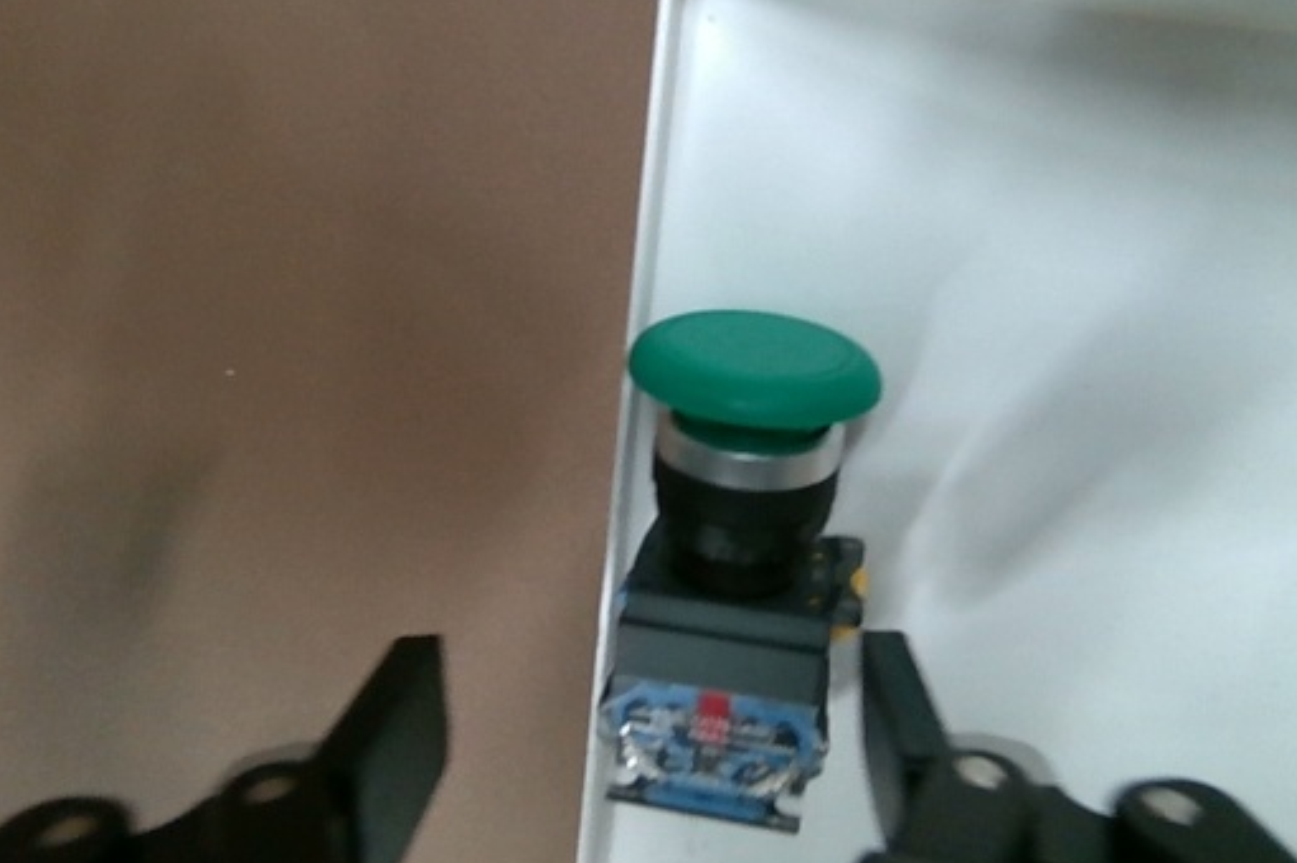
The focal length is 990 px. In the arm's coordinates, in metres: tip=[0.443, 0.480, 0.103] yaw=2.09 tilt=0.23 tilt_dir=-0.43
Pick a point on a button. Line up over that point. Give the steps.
Button: pixel (747, 557)
Where the gripper would land: (649, 671)
Error right in the image ≈ 0.016 m
Error up in the image ≈ 0.023 m
Image right, in the arm's axes = (cos(yaw), sin(yaw)) = (cos(2.09), sin(2.09)) = (-0.496, 0.868)
Image up, in the arm's axes = (-sin(yaw), cos(yaw)) = (-0.868, -0.496)
Move = error right × image right + error up × image up = 0.016 × (-0.496, 0.868) + 0.023 × (-0.868, -0.496) = (-0.028, 0.002) m
Goal = tip + move = (0.443, 0.480) + (-0.028, 0.002) = (0.415, 0.482) m
Distance to move = √((-0.028)² + 0.002²) = 0.028 m
Lined up to begin with (within 0.02 m)? 0.028 ≥ 0.02, so no
